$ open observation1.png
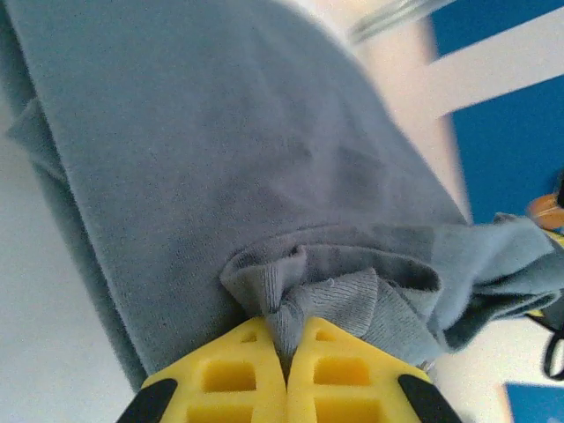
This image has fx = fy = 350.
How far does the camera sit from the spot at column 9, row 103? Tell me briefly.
About 0.196 m from the camera.
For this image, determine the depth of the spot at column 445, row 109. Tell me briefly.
Around 0.693 m.
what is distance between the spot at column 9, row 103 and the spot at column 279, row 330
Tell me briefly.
It comes to 0.213 m.
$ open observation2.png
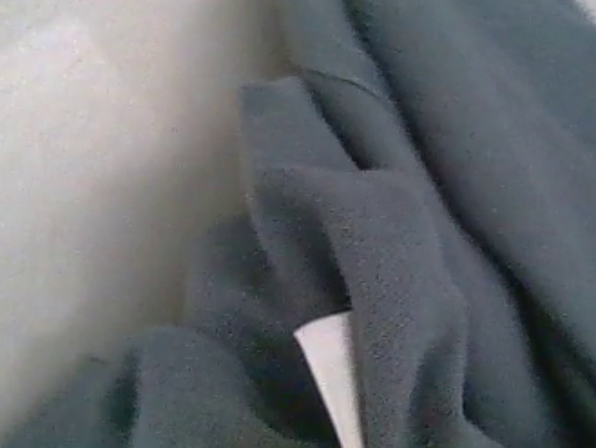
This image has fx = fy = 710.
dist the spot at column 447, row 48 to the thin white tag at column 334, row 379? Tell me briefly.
Straight line: 0.101 m.
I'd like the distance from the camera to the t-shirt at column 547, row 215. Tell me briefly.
Depth: 0.162 m.
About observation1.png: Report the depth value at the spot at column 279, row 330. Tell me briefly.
It's about 0.082 m away.
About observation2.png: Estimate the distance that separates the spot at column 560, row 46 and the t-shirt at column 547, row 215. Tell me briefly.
About 0.059 m.
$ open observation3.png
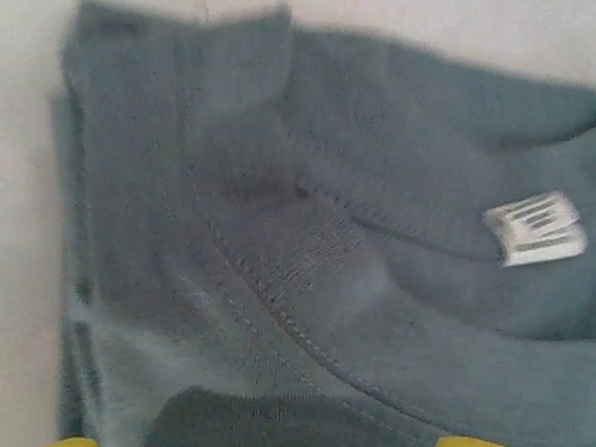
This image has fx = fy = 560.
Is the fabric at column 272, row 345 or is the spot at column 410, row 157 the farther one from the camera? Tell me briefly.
The spot at column 410, row 157, it's more distant.
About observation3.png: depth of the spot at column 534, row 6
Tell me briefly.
The spot at column 534, row 6 sits about 0.227 m away.
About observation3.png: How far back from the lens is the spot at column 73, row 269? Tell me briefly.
I'd estimate 0.126 m.
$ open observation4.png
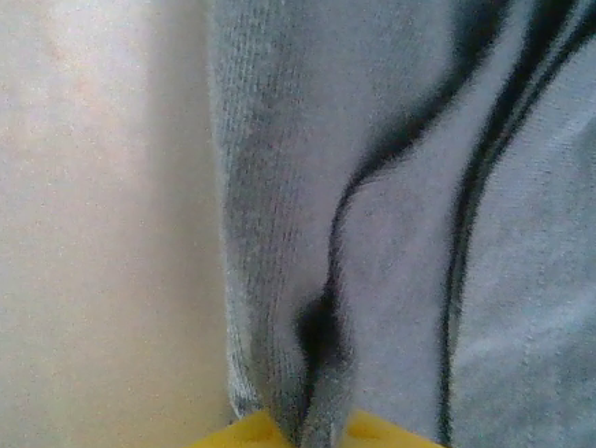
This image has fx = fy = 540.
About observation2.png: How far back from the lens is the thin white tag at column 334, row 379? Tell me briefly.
Looks like 0.088 m.
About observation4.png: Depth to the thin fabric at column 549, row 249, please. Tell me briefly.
It's about 0.102 m away.
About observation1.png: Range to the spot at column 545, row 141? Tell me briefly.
Looks like 0.605 m.
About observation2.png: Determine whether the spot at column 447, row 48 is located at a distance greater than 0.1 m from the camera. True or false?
true
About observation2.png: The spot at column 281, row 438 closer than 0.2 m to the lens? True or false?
true
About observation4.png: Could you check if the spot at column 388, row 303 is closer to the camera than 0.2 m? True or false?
true
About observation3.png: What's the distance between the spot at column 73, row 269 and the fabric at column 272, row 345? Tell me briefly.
0.049 m
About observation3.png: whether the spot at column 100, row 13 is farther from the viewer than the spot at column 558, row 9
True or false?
false
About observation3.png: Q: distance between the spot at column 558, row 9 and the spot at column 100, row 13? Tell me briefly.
Approximately 0.183 m.
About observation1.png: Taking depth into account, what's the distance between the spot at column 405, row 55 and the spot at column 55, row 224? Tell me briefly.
About 0.739 m.
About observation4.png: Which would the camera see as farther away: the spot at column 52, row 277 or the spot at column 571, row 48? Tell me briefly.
The farther one is the spot at column 571, row 48.
